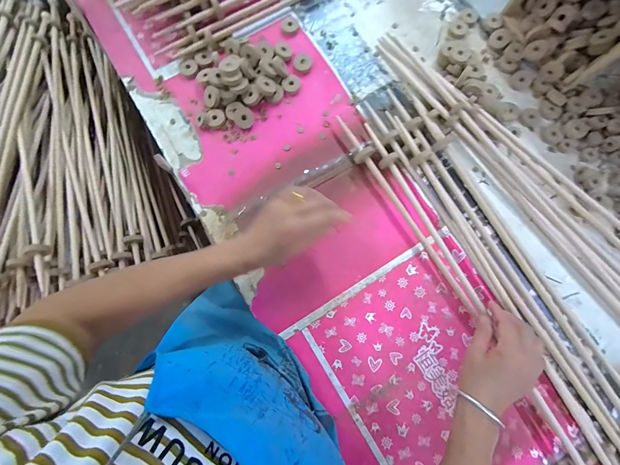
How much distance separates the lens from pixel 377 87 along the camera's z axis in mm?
512

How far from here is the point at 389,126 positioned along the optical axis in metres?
0.478

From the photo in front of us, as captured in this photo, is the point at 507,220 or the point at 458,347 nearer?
the point at 458,347

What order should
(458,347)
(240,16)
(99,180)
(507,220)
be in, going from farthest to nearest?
(99,180)
(240,16)
(507,220)
(458,347)

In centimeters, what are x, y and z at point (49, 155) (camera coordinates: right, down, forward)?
(-54.3, -16.1, 56.3)

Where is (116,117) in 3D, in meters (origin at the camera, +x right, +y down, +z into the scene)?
(-0.434, -0.258, 0.607)

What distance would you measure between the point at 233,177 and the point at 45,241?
384 mm

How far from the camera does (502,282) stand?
43.5cm

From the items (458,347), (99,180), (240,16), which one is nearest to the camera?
(458,347)

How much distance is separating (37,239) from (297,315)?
50.8 cm

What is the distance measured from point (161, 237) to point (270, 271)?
31.8 cm

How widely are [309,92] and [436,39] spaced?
277mm

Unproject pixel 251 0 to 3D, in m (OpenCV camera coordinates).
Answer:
(-0.113, -0.449, 0.523)

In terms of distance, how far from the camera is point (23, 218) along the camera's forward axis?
51.1 centimetres

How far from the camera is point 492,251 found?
0.451 metres

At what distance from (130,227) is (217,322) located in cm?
28.1

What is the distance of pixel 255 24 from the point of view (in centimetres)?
52.3

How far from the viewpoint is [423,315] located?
17.19 inches

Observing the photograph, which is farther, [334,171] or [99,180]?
[99,180]

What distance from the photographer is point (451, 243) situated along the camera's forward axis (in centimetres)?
45.7

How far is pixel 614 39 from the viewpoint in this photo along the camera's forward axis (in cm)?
45.9

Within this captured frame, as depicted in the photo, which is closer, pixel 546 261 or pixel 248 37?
pixel 546 261

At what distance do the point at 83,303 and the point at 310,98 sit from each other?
0.461 m
